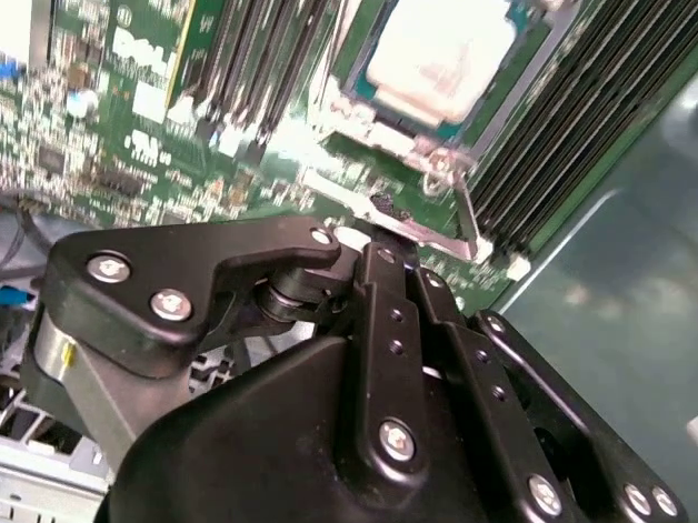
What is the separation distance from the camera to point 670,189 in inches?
6.22

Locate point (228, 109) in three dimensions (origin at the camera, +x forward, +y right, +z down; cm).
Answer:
(17.3, -4.8, -6.0)

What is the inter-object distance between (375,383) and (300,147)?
137mm

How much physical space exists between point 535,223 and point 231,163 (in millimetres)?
138

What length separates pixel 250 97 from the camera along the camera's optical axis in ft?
0.566

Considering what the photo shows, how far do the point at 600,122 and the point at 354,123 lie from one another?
99 mm

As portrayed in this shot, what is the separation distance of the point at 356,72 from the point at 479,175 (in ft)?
0.223

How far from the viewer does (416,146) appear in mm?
180

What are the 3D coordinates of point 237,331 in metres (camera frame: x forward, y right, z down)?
(0.101, -0.026, 0.016)

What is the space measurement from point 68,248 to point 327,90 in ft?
0.407

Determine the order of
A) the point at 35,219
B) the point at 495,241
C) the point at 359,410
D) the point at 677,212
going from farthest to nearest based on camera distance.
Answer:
the point at 35,219, the point at 495,241, the point at 677,212, the point at 359,410

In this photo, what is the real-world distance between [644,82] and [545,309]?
0.098 meters

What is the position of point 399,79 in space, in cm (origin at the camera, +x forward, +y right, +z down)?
(16.3, 1.9, -6.8)

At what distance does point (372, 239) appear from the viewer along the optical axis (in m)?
0.141

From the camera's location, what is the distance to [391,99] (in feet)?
0.551

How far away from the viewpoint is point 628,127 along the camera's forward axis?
0.175 meters

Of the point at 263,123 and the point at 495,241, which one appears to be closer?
the point at 263,123

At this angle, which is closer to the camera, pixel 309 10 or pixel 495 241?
pixel 309 10

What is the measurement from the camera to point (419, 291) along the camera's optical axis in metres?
0.119

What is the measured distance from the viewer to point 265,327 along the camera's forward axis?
0.107 metres

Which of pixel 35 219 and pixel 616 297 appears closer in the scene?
pixel 616 297

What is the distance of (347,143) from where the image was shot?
0.186 m

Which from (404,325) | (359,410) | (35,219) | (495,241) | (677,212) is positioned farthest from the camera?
(35,219)
